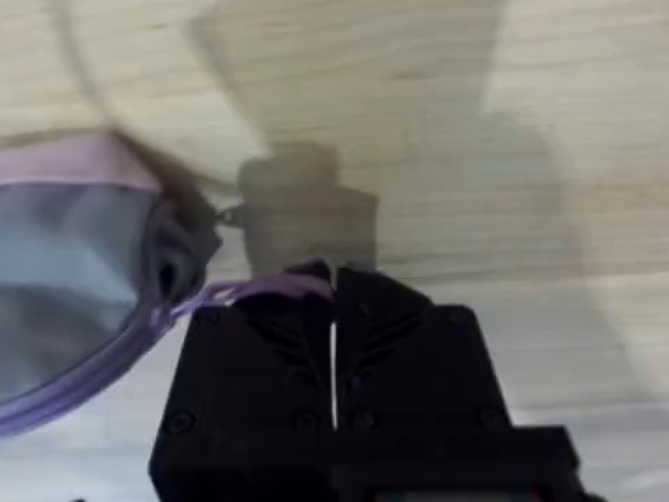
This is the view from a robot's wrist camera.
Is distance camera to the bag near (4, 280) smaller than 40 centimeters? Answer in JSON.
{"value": true}
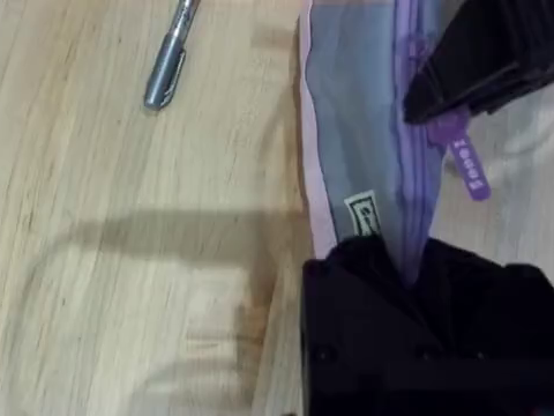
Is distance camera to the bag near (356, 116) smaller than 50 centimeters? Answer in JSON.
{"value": true}
